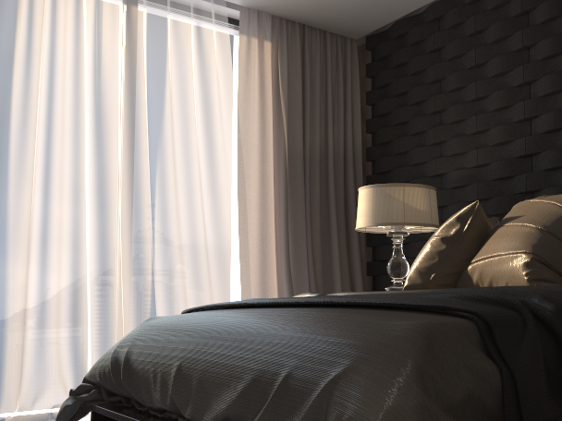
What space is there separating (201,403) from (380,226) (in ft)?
7.46

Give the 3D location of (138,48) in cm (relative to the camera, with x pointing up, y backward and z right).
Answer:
(92, -487, -79)

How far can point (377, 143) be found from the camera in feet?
18.2

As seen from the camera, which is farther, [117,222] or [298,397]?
[117,222]

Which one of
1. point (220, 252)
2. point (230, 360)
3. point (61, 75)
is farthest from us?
point (220, 252)

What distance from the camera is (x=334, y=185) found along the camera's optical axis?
18.1 feet

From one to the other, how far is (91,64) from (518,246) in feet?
9.52

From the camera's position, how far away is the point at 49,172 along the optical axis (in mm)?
4538

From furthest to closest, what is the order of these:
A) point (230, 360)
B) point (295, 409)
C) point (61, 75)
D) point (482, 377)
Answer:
point (61, 75) > point (230, 360) > point (295, 409) > point (482, 377)

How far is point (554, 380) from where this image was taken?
170 cm

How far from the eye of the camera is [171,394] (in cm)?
237

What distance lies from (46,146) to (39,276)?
685 millimetres

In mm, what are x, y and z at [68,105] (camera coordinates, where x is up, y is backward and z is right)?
(561, -4640, -1115)

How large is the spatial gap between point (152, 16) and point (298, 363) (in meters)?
3.59

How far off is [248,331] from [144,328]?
878 mm

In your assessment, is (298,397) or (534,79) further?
(534,79)

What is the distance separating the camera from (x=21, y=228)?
14.4ft

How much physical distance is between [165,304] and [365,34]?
234 cm

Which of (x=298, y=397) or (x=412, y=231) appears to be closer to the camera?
(x=298, y=397)

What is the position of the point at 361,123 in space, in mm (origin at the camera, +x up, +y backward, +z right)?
(634, -5902, 586)

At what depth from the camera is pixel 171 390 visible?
2373mm

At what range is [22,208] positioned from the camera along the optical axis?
441 centimetres

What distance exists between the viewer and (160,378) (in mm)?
2495
